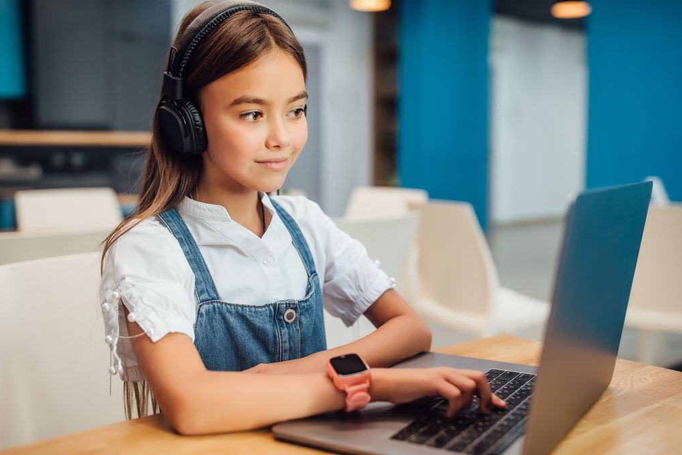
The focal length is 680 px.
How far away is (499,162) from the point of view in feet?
31.9

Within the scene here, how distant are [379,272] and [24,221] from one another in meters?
2.28

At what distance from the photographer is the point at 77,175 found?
6189 mm

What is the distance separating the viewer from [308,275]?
1103mm

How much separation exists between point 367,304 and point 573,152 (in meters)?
10.6

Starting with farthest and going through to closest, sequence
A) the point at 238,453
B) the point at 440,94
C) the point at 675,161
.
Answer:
the point at 440,94 > the point at 675,161 > the point at 238,453

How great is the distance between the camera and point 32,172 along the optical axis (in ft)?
18.6

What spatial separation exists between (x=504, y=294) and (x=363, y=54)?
6.08 metres

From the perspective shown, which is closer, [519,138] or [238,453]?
[238,453]

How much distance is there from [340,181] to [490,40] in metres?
2.63

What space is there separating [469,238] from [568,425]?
5.33 feet

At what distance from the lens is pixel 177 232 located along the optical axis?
97 cm

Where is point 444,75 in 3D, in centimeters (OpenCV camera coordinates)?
(120, -174, 781)

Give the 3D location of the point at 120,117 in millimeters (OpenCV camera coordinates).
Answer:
(-2029, -1008, 6236)

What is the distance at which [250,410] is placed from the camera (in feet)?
2.43

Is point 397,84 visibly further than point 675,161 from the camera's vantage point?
Yes

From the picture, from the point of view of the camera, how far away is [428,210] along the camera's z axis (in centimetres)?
246

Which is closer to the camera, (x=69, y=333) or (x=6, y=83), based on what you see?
(x=69, y=333)

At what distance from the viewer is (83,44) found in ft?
19.5

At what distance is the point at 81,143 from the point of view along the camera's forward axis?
19.2 ft

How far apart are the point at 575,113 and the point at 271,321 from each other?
428 inches

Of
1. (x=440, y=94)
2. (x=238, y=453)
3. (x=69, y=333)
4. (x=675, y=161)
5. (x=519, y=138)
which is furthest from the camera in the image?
(x=519, y=138)

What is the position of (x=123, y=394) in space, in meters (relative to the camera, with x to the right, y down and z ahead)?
(-0.36, 0.27, 1.11)
